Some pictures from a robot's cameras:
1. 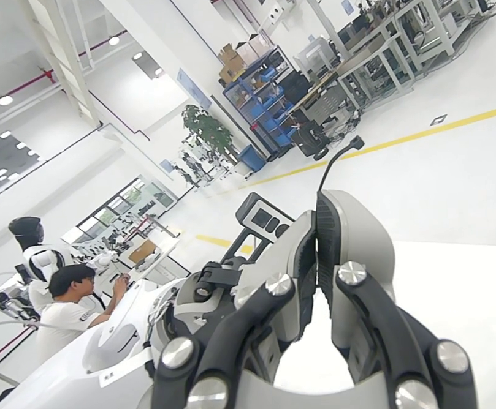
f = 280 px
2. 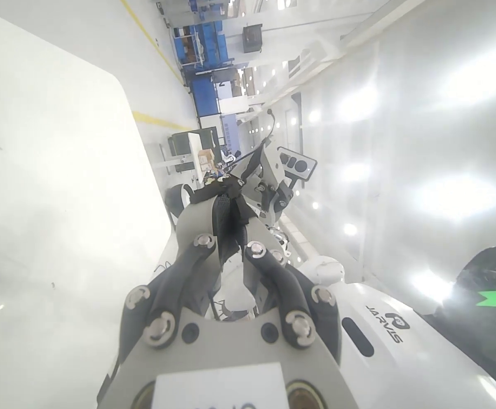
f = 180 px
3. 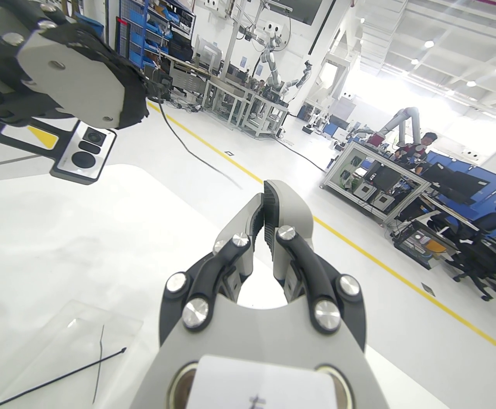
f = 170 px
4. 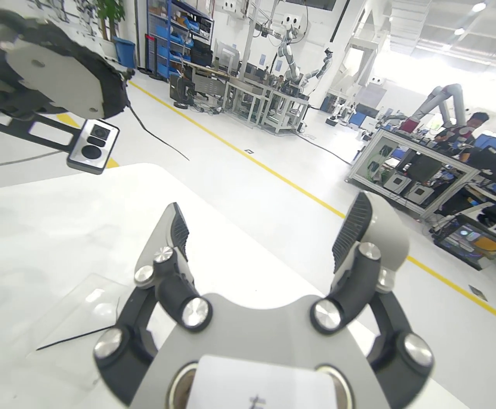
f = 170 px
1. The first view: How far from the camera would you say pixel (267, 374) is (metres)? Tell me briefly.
About 0.08 m from the camera.
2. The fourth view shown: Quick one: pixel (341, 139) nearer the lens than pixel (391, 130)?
No
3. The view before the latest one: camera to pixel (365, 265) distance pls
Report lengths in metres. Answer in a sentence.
It's about 1.82 m away.
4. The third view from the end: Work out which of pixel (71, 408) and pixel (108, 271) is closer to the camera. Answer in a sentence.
That's pixel (71, 408).
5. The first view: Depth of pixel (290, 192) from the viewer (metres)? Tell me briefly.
About 3.57 m.
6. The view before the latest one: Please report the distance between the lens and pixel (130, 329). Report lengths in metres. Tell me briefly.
Close to 0.25 m.
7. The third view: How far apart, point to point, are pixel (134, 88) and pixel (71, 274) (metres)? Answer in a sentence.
That's roughly 0.32 m.
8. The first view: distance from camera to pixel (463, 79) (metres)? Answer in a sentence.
Pixel (463, 79) sits about 2.27 m away.
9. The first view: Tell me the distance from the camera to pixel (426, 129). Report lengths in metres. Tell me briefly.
2.13 m, roughly.
